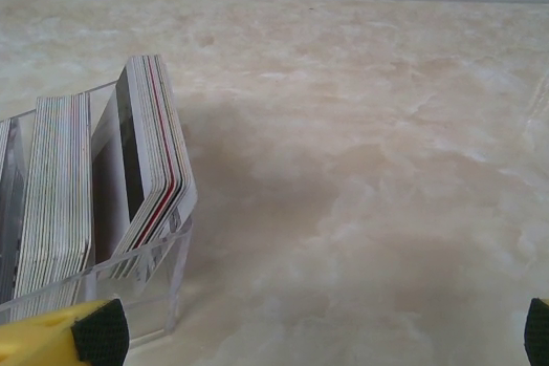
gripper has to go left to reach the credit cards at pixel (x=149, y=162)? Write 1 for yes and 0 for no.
1
